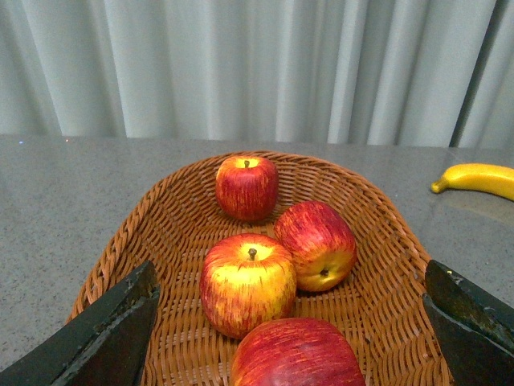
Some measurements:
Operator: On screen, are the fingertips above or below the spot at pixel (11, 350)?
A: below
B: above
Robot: B: above
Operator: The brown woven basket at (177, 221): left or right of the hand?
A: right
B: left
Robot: B: left
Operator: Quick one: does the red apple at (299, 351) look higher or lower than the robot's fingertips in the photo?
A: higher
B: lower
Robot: B: lower
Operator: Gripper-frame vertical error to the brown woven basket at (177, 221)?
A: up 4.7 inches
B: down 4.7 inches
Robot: B: down 4.7 inches
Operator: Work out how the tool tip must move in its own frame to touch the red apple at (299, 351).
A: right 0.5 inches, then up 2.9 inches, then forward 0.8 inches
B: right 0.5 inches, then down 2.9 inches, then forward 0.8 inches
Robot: B: right 0.5 inches, then down 2.9 inches, then forward 0.8 inches
